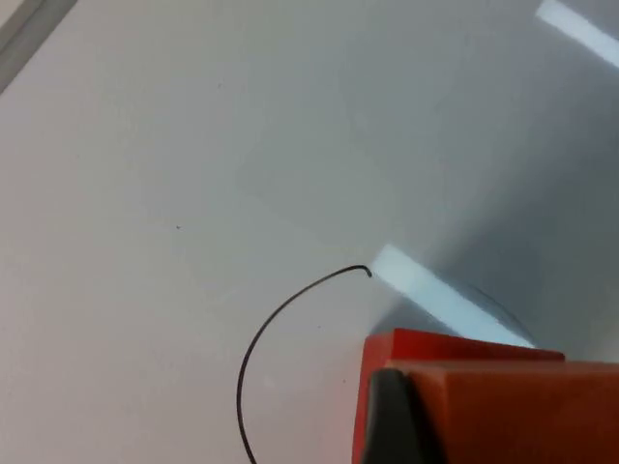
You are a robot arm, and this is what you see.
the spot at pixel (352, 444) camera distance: 21.0 centimeters
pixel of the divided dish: not visible
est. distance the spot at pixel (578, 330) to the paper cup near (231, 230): paper cup not visible
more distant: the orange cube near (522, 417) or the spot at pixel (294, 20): the spot at pixel (294, 20)
